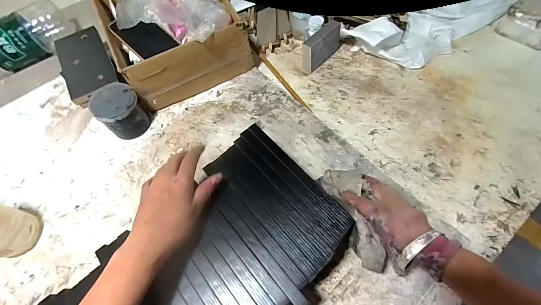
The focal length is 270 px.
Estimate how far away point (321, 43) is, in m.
0.60
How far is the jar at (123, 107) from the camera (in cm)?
53.7
